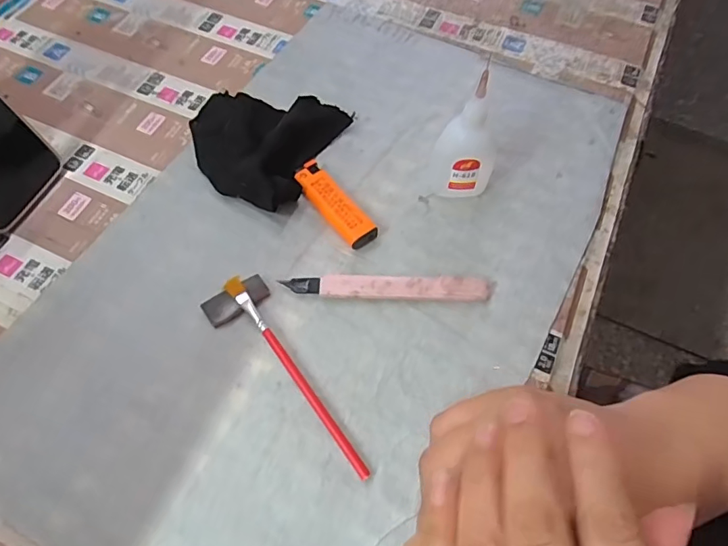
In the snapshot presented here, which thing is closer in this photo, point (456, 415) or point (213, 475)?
point (456, 415)

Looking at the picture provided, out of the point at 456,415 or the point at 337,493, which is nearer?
the point at 456,415

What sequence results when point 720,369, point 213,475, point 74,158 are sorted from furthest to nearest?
point 74,158 → point 213,475 → point 720,369

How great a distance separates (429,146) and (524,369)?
19.2cm

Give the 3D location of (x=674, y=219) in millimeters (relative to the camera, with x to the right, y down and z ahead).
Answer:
(750, -128, 1247)

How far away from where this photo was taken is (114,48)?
0.464m

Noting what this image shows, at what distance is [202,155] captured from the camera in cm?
38.6

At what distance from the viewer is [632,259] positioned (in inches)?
46.80

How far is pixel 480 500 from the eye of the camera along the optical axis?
0.167 m

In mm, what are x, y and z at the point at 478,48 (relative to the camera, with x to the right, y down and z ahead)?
(106, -207, 470)

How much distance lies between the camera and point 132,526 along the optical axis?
0.884 ft

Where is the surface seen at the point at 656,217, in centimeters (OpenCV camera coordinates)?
(70.8, -13.4, 124.7)

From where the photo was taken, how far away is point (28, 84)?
439 millimetres

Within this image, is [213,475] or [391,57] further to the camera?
[391,57]

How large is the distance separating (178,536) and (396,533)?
0.385ft

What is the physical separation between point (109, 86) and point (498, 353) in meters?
0.396

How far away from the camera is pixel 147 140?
413mm

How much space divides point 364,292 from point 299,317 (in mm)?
46

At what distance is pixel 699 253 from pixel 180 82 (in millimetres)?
1225

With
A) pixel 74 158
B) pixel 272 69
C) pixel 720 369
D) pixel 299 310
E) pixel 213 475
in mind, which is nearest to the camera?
pixel 720 369

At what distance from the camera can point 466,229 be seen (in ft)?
1.226

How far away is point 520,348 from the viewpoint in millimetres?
327

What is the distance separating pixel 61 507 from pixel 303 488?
0.134m
